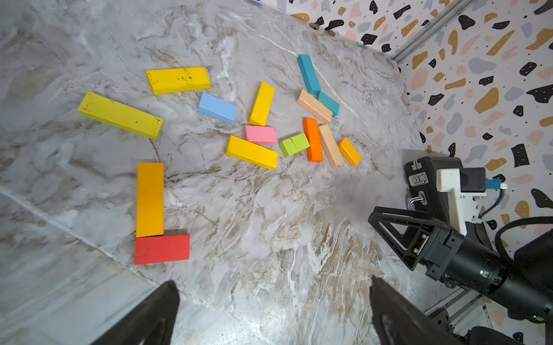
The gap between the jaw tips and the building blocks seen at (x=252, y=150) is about 0.261 meters.
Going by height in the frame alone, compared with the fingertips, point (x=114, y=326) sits lower.
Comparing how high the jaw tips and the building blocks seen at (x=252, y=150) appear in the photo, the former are lower.
